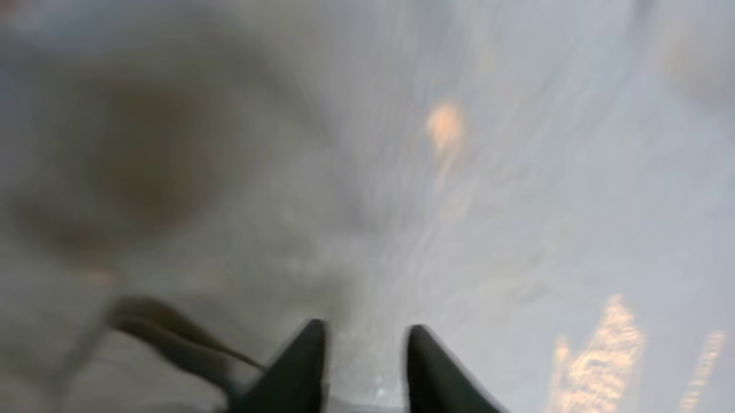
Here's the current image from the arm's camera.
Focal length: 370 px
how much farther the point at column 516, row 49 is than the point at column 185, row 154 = 3 centimeters
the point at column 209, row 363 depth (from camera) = 12 centimeters
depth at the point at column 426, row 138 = 13 centimeters
